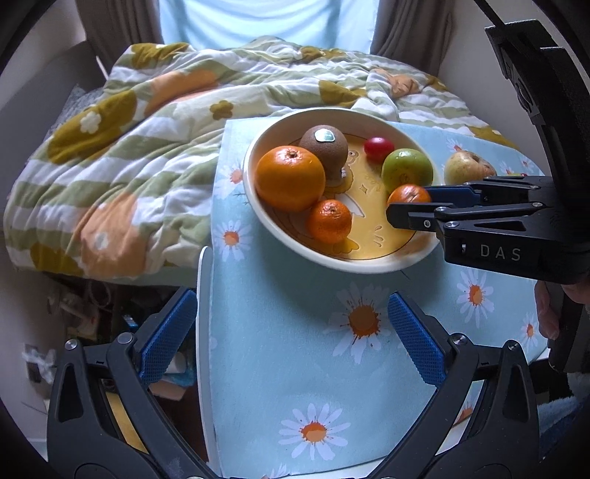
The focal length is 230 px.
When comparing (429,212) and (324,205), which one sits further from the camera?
(324,205)

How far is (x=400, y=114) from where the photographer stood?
2.172 feet

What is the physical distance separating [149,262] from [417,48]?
1709 mm

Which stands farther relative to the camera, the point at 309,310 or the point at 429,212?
the point at 309,310

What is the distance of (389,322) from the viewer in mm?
162

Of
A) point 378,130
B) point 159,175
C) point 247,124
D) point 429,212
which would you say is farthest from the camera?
point 159,175

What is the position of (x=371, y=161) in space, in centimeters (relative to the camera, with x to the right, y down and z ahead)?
(8.8, -7.3, 24.0)

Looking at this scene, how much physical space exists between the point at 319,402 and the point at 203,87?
2.701 ft

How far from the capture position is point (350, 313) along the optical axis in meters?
0.166

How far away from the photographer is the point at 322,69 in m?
0.781

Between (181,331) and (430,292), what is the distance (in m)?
0.198

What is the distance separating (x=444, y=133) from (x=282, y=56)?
805 millimetres

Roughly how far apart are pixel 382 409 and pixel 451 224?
148 mm

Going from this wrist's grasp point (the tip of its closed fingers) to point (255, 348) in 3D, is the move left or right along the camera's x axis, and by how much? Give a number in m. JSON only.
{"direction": "left", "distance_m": 0.028}

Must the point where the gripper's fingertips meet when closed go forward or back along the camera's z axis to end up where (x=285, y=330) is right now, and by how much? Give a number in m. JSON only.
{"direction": "forward", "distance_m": 0.028}

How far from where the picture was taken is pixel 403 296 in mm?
97

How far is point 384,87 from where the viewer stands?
2.087ft

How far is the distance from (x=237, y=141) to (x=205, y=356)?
0.232 m

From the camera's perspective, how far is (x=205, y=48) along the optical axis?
1.002m

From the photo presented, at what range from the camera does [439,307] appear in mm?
167

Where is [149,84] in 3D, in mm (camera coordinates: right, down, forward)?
(-447, -441, 500)

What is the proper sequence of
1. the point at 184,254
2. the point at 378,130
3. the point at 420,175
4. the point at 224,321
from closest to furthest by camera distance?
1. the point at 224,321
2. the point at 420,175
3. the point at 378,130
4. the point at 184,254

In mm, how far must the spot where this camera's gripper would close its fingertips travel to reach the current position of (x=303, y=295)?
48

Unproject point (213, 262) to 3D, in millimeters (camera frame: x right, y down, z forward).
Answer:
(-65, 30, 175)

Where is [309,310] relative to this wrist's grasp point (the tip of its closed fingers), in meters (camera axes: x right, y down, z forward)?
(0.013, 0.031, 0.037)

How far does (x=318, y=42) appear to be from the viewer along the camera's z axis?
1.073 meters
